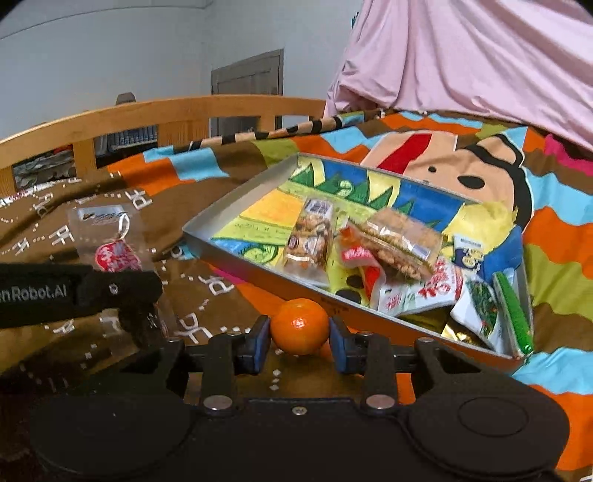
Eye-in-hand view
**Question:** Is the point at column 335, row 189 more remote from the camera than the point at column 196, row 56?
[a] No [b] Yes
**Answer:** [a] No

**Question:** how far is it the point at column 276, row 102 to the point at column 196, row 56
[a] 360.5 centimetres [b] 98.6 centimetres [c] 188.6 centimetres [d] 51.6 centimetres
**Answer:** [c] 188.6 centimetres

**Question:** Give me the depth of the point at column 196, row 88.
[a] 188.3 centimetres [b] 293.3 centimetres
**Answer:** [a] 188.3 centimetres

